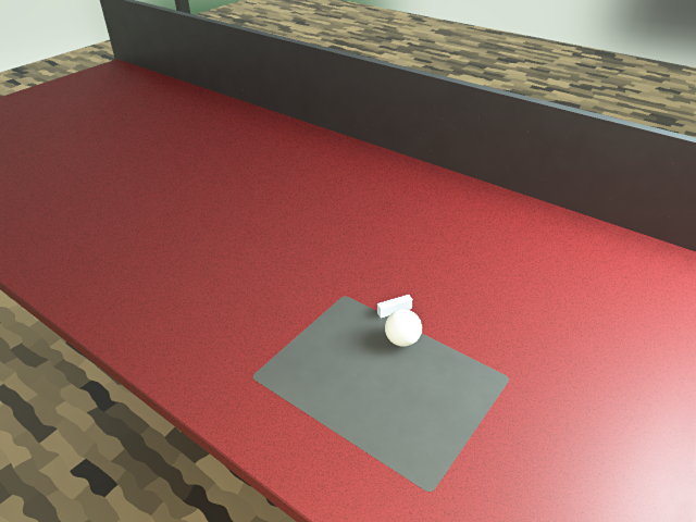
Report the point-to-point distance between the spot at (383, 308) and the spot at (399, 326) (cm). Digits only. 7.9
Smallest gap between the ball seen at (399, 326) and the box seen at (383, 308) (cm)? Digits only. 3.1
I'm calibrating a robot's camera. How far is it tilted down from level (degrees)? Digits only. 38
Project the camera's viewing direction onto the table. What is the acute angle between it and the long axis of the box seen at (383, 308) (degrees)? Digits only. 68
